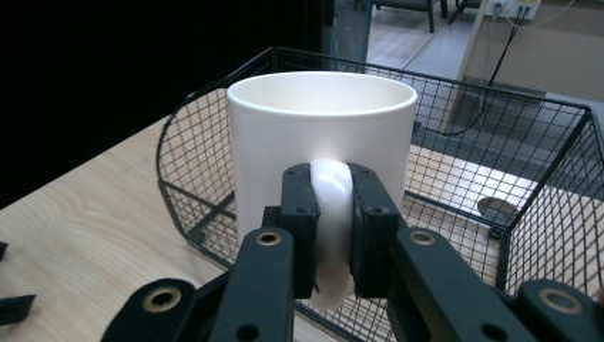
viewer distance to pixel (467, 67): 55 in.
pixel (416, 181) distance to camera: 17 in.
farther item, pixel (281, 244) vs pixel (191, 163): Pixel (191, 163).
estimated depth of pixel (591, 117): 10 in.
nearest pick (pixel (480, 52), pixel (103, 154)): Pixel (103, 154).
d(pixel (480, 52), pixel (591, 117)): 51 in.
